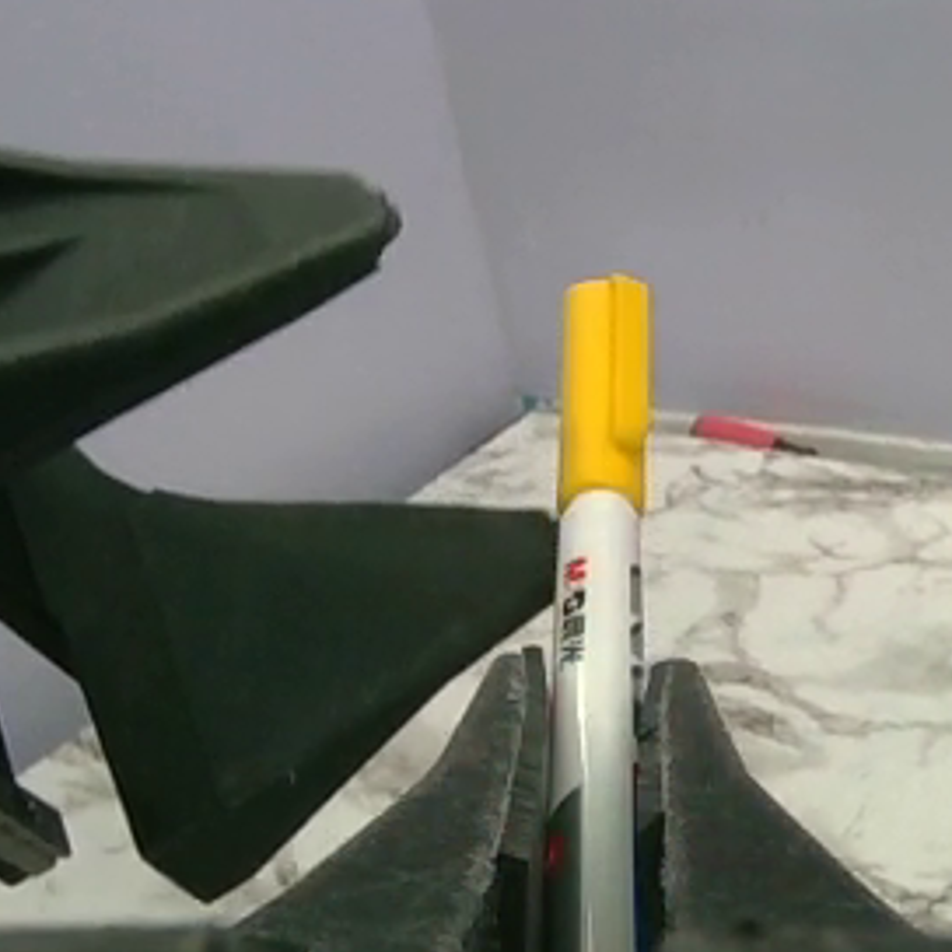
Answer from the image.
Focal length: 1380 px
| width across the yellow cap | 11 mm. |
